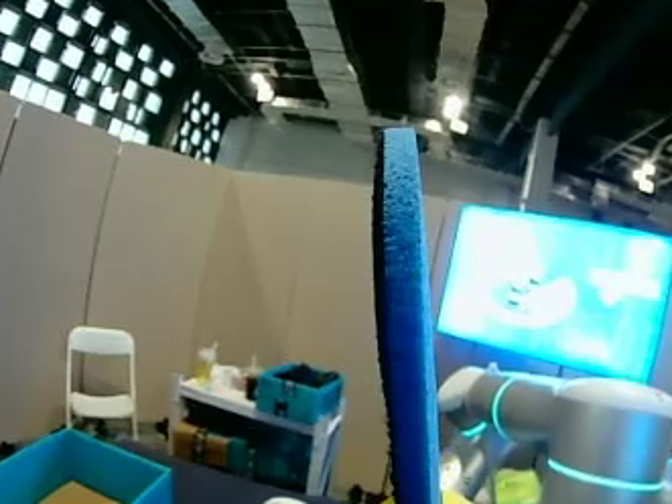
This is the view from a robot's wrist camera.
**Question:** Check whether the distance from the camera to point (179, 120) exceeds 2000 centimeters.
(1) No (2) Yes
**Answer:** (1) No

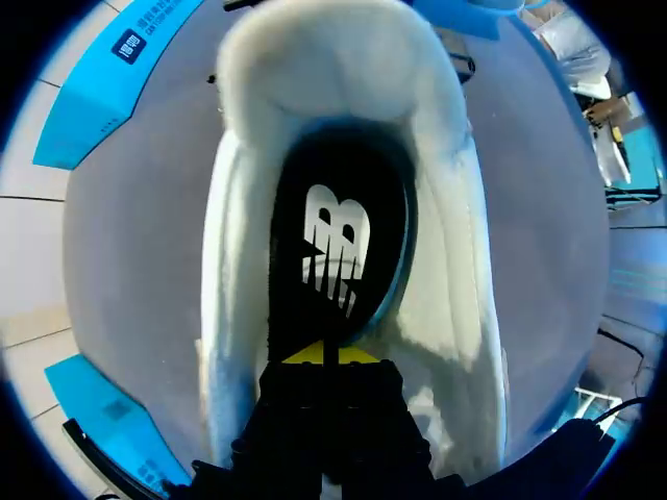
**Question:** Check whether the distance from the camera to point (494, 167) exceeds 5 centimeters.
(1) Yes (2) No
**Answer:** (1) Yes

